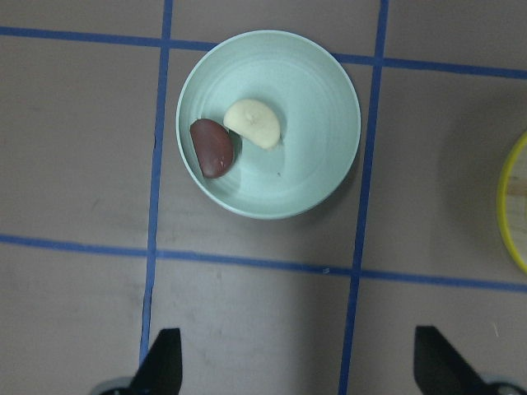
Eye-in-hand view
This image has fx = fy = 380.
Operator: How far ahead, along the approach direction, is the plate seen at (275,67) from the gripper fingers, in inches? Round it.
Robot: 11 in
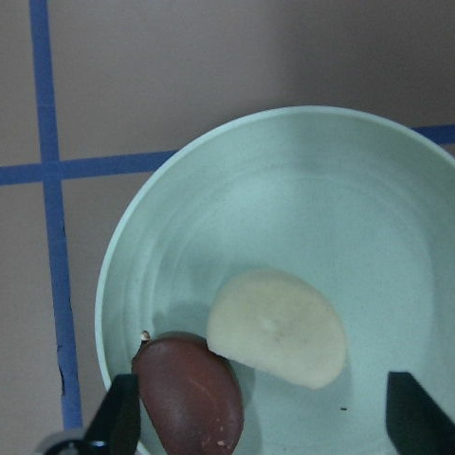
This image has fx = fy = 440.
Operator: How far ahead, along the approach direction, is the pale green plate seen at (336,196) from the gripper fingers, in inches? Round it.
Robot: 3 in
